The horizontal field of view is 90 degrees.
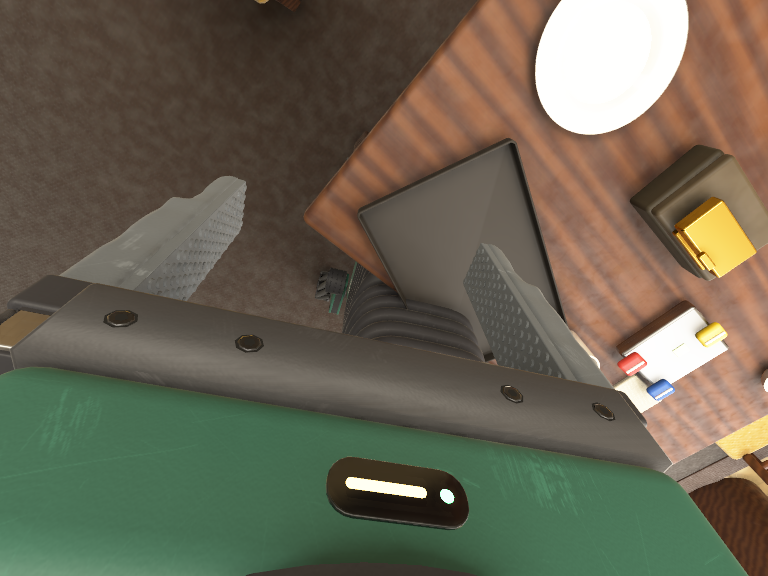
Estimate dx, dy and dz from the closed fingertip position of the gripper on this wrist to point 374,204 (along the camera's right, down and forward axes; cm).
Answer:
(-0.7, -12.5, 51.1)

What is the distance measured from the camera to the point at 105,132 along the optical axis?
1.319 m

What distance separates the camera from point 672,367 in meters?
0.910

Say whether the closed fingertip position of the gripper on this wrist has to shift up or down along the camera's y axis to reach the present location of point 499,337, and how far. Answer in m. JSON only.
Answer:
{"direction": "down", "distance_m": 0.044}

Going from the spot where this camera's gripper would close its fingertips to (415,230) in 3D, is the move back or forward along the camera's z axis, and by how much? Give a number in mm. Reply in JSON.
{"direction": "forward", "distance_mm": 562}

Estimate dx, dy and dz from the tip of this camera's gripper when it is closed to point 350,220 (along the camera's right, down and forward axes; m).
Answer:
(-0.054, -0.104, 0.551)

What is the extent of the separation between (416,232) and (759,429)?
69.79 inches

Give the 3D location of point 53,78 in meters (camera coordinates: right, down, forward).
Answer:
(-1.055, -0.669, 1.233)

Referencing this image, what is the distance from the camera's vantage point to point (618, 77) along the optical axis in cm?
62.3

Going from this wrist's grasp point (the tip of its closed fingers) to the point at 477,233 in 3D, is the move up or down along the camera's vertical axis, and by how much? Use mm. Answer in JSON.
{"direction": "up", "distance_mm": 82}

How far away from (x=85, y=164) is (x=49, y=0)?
0.475 m

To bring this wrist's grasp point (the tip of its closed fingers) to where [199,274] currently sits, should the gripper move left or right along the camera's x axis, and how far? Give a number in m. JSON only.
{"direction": "left", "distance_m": 0.053}

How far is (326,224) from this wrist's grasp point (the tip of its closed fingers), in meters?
0.571

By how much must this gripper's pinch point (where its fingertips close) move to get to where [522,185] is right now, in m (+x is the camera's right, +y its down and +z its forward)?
(0.263, -0.163, 0.522)

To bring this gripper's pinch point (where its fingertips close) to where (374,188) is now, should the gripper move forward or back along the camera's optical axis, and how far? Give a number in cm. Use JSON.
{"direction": "forward", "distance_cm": 52.2}

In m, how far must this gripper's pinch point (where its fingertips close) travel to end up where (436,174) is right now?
0.530

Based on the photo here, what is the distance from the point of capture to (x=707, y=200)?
0.634 m

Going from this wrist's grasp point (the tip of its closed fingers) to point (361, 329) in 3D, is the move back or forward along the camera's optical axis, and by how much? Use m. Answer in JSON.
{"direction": "forward", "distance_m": 0.591}

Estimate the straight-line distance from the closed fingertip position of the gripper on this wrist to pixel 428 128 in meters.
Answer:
0.540

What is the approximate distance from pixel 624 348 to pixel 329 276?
0.878m
